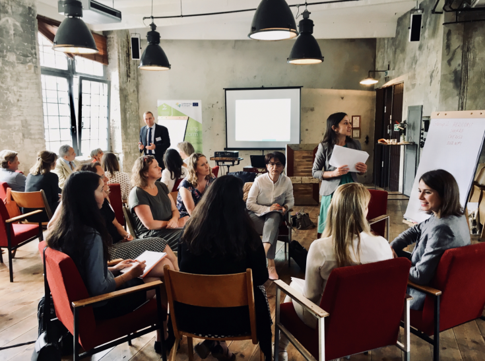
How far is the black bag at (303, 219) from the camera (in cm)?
525.0
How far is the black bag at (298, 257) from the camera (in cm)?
361.1
